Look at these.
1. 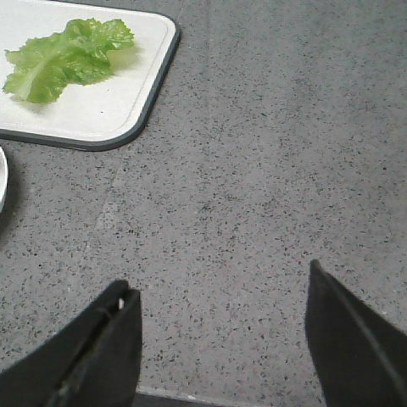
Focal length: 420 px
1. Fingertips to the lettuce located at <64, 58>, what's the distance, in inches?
~15.5 inches
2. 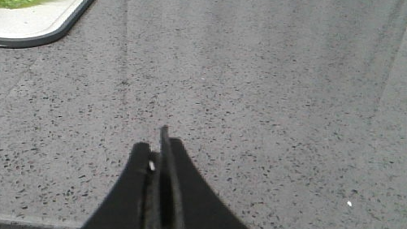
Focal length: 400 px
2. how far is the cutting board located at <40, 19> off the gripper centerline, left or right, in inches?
Left: 4.8 inches
